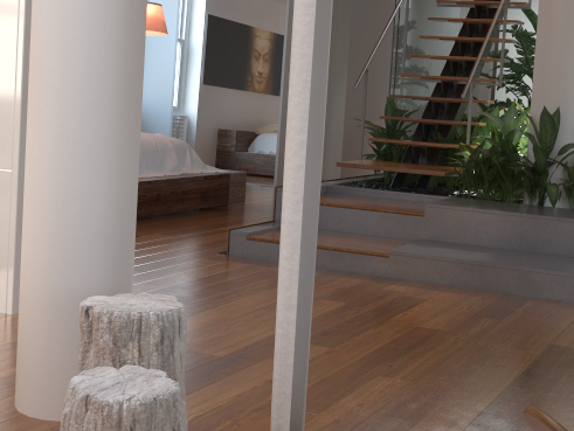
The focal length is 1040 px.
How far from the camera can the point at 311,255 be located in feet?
9.59

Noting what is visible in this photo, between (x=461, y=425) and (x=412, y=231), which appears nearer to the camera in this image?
(x=461, y=425)

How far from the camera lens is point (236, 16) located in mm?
10850

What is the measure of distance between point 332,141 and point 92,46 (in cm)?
813

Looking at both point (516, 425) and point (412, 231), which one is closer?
point (516, 425)

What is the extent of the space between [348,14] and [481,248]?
5.54 metres

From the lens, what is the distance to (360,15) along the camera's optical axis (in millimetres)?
11712

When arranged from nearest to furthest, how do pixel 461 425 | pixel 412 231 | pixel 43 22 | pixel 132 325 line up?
pixel 132 325 < pixel 43 22 < pixel 461 425 < pixel 412 231

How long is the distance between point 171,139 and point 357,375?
5.08m

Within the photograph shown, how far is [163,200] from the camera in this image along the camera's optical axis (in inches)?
304

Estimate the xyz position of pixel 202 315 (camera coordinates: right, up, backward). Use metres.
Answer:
(-0.36, -0.43, -4.50)

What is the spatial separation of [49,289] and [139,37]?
0.76m

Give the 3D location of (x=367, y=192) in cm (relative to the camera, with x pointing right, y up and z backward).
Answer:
(54, 16, -697)

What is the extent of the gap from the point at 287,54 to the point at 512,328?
652 cm

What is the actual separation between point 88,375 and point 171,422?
23 centimetres

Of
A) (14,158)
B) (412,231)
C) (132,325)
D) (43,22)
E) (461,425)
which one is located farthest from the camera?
(412,231)

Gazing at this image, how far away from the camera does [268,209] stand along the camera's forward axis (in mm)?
8670

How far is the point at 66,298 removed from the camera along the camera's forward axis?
299 cm

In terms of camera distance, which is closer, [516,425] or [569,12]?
[516,425]

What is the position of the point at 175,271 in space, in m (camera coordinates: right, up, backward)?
(-0.59, -0.29, -5.53)

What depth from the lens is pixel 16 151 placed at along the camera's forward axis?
4.25 meters

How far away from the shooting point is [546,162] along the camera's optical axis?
6.37 metres

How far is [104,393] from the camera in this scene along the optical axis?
7.22ft
